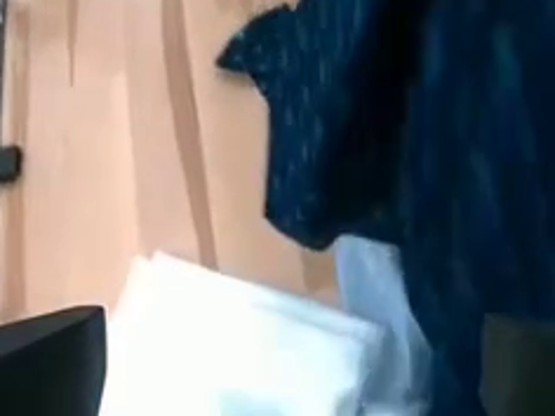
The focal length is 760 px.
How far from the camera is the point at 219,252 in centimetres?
40.3

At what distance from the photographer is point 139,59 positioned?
0.499 m

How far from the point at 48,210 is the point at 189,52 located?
134 millimetres

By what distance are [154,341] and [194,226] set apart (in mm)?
68

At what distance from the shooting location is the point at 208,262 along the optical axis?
0.403 m

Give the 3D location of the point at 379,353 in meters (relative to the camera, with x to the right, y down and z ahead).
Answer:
(0.045, 0.065, 0.343)

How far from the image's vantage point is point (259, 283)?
1.264 ft

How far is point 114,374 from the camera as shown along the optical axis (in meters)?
0.381

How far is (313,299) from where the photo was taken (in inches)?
14.62

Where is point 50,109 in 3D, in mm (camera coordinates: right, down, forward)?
(-154, -67, 505)

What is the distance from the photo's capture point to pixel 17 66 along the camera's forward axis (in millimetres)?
538

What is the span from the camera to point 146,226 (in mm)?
427

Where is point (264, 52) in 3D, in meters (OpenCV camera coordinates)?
(-0.009, -0.091, 0.451)

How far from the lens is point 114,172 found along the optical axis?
1.495ft
